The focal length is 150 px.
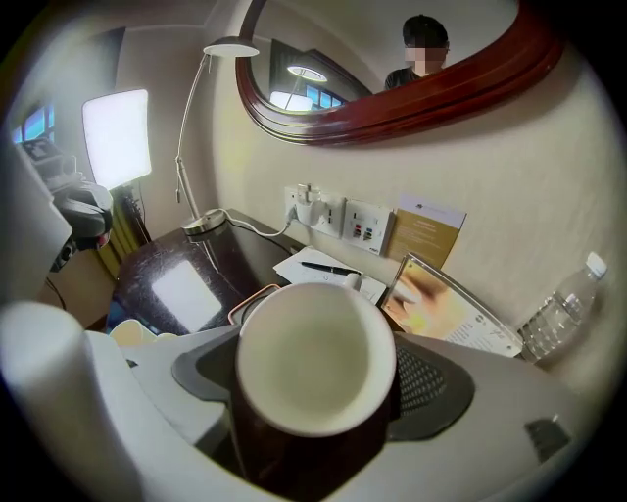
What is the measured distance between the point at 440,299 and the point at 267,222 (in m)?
0.51

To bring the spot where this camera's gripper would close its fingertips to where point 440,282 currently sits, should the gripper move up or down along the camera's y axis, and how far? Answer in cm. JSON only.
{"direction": "up", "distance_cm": 1.9}

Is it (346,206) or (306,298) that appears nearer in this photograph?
(306,298)

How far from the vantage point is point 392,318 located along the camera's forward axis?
0.21 metres

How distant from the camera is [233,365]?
0.209 feet

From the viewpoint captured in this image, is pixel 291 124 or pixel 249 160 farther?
pixel 249 160

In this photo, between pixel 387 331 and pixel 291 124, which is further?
pixel 291 124

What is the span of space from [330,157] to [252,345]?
0.31 metres

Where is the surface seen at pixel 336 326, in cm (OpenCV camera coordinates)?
(1.3, 4.5, 8.5)

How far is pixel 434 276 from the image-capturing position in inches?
5.59

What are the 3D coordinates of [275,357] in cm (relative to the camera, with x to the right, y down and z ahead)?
(-2.2, 5.9, 7.2)

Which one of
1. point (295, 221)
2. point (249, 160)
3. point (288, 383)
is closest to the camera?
point (288, 383)

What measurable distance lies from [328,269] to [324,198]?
5.87 inches

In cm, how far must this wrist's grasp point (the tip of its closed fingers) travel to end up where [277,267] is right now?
22.6

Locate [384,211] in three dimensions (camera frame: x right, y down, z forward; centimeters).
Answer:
(11.6, -7.0, 23.0)

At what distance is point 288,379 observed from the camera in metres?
0.07

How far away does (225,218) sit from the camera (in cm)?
56.3

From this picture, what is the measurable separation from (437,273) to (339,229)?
204 mm

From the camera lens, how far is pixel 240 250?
379 millimetres

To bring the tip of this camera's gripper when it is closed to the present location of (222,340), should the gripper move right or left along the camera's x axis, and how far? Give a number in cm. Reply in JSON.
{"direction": "left", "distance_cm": 4.0}

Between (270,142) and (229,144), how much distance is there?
0.34 meters

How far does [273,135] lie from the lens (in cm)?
29.5

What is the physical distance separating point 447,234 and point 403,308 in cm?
12.8

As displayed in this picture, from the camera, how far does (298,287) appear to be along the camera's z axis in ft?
0.30

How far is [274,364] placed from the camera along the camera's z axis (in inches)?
2.74

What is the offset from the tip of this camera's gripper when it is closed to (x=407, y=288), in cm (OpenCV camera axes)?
(13.2, -0.4, 7.4)

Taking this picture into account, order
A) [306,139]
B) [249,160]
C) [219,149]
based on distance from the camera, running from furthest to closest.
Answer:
[219,149] → [249,160] → [306,139]
